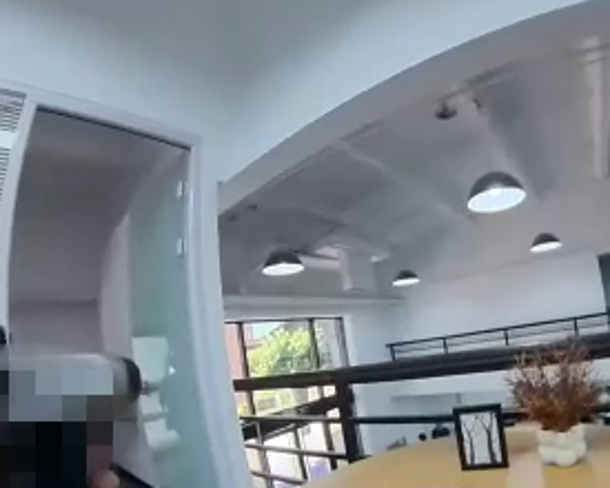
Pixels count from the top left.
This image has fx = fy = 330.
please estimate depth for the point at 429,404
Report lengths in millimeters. around 4913 mm
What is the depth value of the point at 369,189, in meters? around 4.70 m
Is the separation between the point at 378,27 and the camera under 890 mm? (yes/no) no
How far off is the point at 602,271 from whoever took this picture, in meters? around 3.85 m
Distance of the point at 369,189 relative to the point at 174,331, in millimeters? around 3460 mm
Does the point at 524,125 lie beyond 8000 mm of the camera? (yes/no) no
